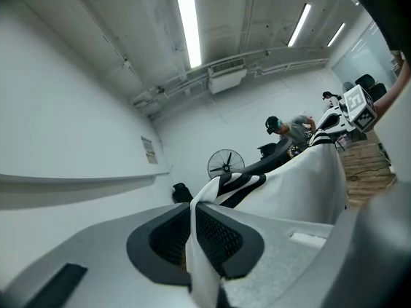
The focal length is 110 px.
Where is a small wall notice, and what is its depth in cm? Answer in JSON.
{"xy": [148, 150], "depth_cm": 212.3}
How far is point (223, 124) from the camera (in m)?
2.833
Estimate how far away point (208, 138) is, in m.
2.799
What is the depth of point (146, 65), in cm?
172.8
